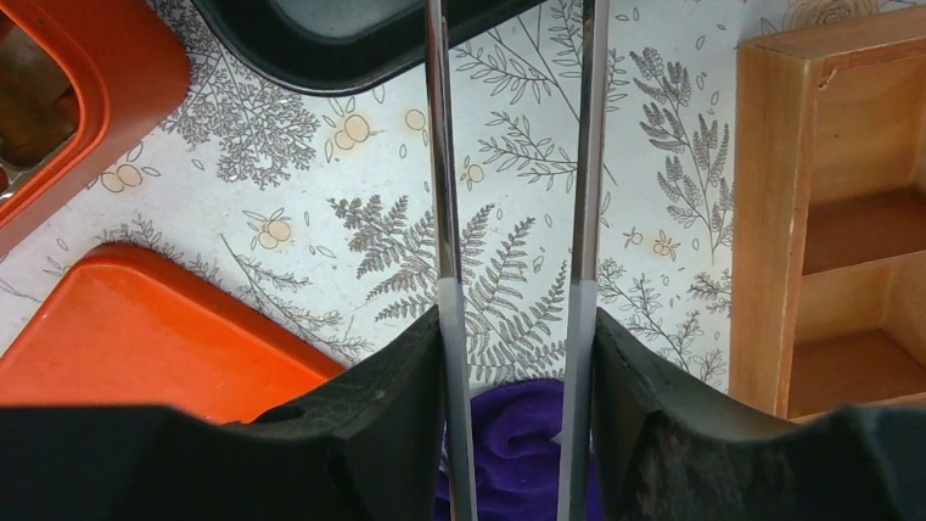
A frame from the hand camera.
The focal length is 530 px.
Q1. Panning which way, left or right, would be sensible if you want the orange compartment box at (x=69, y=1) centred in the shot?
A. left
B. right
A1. A

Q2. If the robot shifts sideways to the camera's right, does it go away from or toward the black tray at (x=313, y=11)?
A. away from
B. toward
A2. A

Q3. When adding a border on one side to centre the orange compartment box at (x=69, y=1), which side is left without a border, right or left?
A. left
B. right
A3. B

